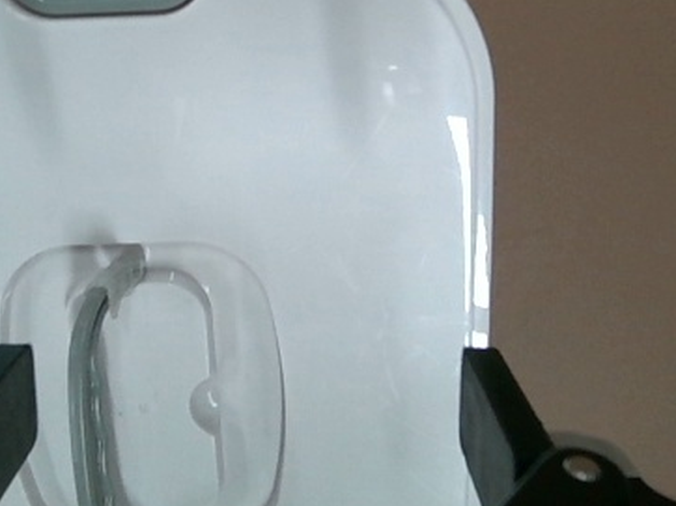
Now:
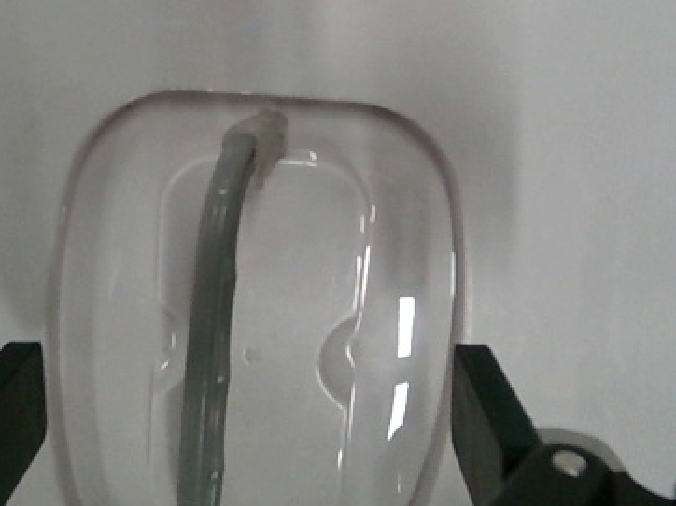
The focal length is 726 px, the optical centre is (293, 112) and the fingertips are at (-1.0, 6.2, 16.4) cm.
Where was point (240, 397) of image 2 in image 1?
[138, 436]
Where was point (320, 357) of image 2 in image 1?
[190, 405]
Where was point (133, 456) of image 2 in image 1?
[74, 477]
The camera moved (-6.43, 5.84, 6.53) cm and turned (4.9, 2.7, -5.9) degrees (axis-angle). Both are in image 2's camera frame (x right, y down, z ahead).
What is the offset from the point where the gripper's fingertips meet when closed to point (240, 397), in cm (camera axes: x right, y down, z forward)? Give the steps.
In image 1: (138, 436)
Lens distortion: small
Without the rotation = (138, 436) rotated by (-4.9, -2.7, 5.9) degrees = (57, 497)
Parallax in x = 57 − 240 = -183 px
Pixels from centre = 57 − 293 = -236 px
Depth = (focal length × move right − pixels from centre × move ahead) ÷ parallax = (726 × (-6.43) − (-236) × 6.53) ÷ (-183) = (-4668.18 − (-1541.08)) ÷ (-183) = -3127.1 ÷ (-183) = 17.1 cm
Right of the camera = (x − centre x) × depth ÷ focal length = (240 − 293) × 17.1 ÷ 726 = -1.2 cm
Down from the camera = (y − centre y) × depth ÷ focal length = (397 − 112) × 17.1 ÷ 726 = 6.7 cm
Offset = (right, down, depth) − fingertips = (-1.2, 6.7, 17.1) − (-1.0, 6.2, 16.4) = (-0.2, 0.5, 0.7) cm
Between the fingers? maybe
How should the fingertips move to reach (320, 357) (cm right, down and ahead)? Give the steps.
In image 1: (190, 405)
Lens distortion: small
Without the rotation = (190, 405) rotated by (-4.9, -2.7, 5.9) degrees = (116, 468)
Parallax in x = 116 − 320 = -204 px
Pixels from centre = 116 − 293 = -177 px
Depth = (focal length × move right − pixels from centre × move ahead) ÷ parallax = (726 × (-6.43) − (-177) × 6.53) ÷ (-204) = (-4668.18 − (-1155.81)) ÷ (-204) = -3512.37 ÷ (-204) = 17.2 cm
Right of the camera = (x − centre x) × depth ÷ focal length = (320 − 293) × 17.2 ÷ 726 = 0.6 cm
Down from the camera = (y − centre y) × depth ÷ focal length = (357 − 112) × 17.2 ÷ 726 = 5.8 cm
Offset = (right, down, depth) − fingertips = (0.6, 5.8, 17.2) − (-1.0, 6.2, 16.4) = (1.6, -0.4, 0.8) cm
Between the fingers? maybe
